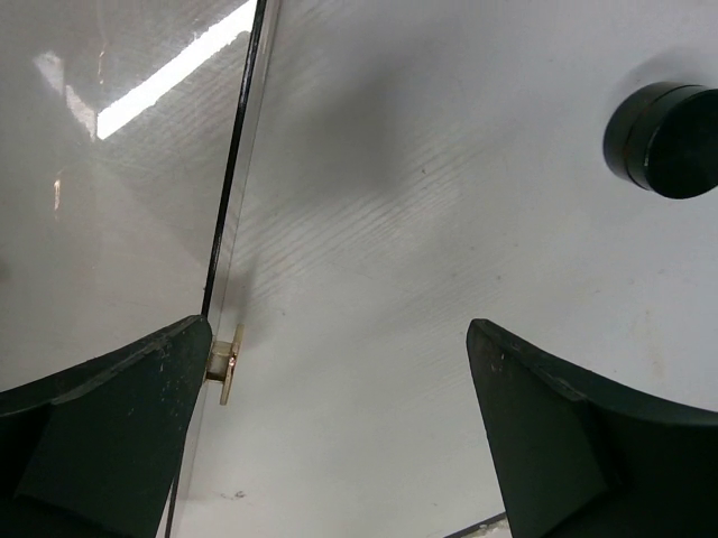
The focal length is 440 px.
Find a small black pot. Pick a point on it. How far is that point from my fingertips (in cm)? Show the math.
Where the fingertips would meet: pixel (338, 326), depth: about 14.9 cm
Small black pot: pixel (662, 135), depth: about 17.8 cm
Ahead = object depth - fingertip depth = 17.8 - 14.9 = 2.9 cm
Right of the fingertips: about 13.2 cm
Down from the fingertips: about -7.5 cm
Total distance = sqrt(ahead^2 + right^2 + down^2) = sqrt(2.9^2 + 13.2^2 + (-7.5)^2) = 15.5 cm
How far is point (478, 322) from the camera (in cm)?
14.1
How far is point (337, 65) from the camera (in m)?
0.182
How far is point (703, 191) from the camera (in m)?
0.188
